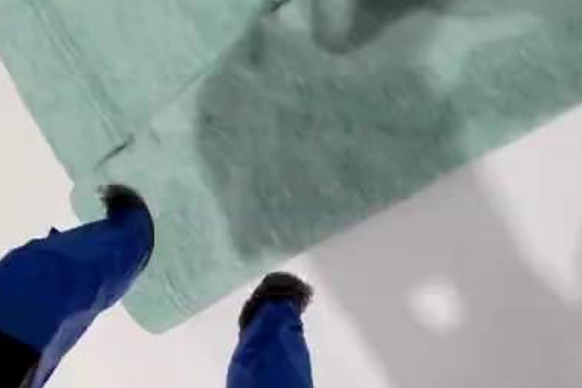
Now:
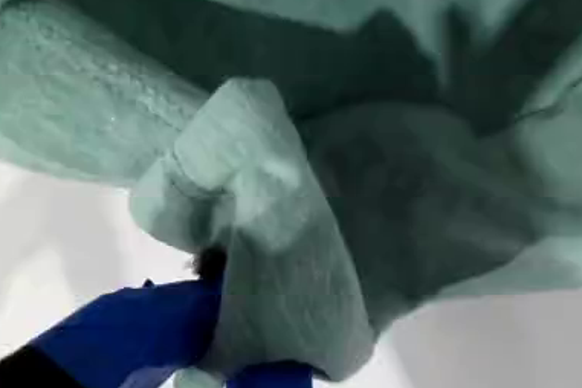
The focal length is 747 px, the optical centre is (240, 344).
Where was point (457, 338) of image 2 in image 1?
[225, 272]
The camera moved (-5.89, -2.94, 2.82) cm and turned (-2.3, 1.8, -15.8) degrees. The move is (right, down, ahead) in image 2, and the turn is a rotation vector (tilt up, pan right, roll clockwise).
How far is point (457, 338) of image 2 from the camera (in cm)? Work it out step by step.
Match in image 1: (225, 272)
Lens distortion: small
Corrected for the turn = (225, 272) rotated by (2.3, -1.8, 15.8) degrees = (226, 237)
Disparity in x = 226 - 457 = -231 px
Pixels from centre = 226 - 240 = -14 px
Depth = (focal length * move right - pixels from centre * move ahead) / disparity = (747 * (-5.89) - (-14) * 2.82) / (-231) = (-4399.83 - (-39.48)) / (-231) = -4360.35 / (-231) = 18.9 cm
